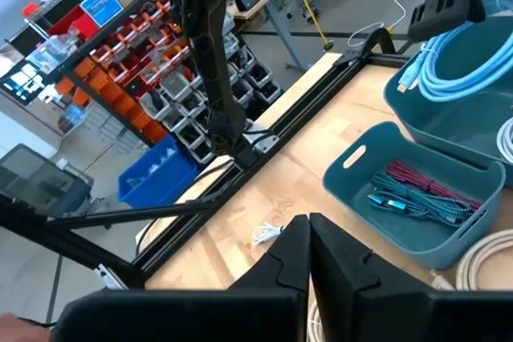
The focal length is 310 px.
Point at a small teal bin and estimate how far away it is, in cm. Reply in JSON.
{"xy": [422, 242], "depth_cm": 39.7}
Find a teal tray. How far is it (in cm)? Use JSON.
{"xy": [453, 126], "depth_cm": 48.2}
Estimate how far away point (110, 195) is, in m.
3.045
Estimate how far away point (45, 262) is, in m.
3.412
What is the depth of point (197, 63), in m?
0.493
